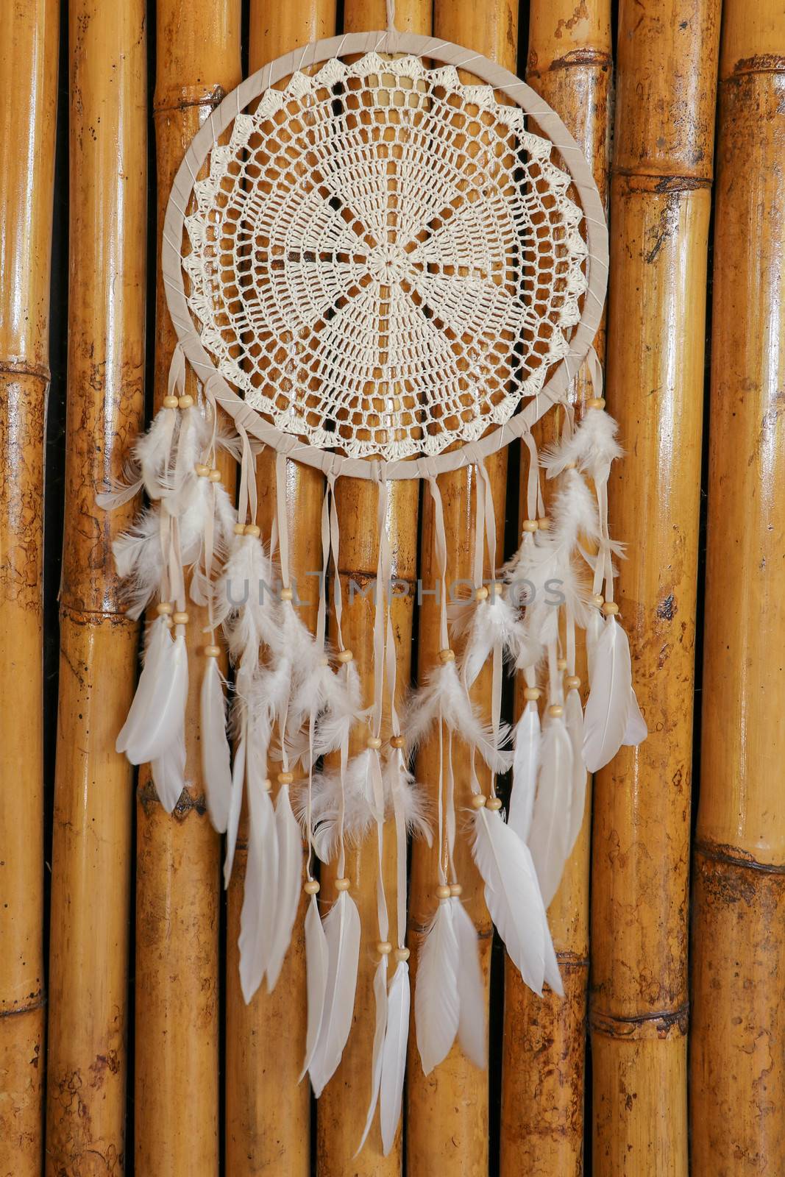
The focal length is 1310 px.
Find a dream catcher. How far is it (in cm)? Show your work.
Location: (384, 374)
Edge pixels: (376, 35), (392, 1139)
Size in pixels = √((392 − 376)² + (1139 − 35)²) = 1104 px
Physical size ≈ 79.2 cm
Depth = focal length × physical size ÷ size in pixels = 1310 × 79.2 ÷ 1104 = 94.0 cm
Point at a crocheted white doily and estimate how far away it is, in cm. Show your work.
Location: (384, 259)
Edge pixels: (246, 115), (518, 404)
Size in pixels = √((518 − 246)² + (404 − 115)²) = 397 px
Physical size ≈ 28.5 cm
Depth = focal length × physical size ÷ size in pixels = 1310 × 28.5 ÷ 397 = 94.0 cm
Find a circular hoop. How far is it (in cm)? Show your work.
Location: (514, 97)
Edge pixels: (320, 40), (451, 468)
Size in pixels = √((451 − 320)² + (468 − 40)²) = 448 px
Physical size ≈ 31.9 cm
Depth = focal length × physical size ÷ size in pixels = 1310 × 31.9 ÷ 448 = 93.3 cm
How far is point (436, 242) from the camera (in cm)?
93.9
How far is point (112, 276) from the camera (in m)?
0.960
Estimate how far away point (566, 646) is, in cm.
94.9
